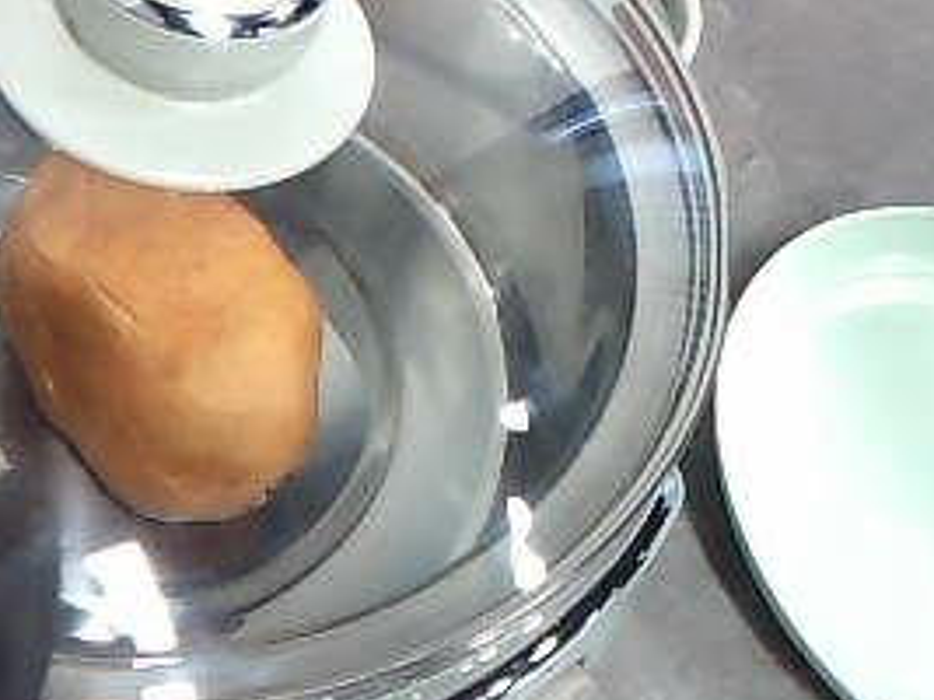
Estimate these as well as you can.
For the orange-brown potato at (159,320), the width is 9 centimeters.
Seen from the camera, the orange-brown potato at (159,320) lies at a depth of 34 centimeters.
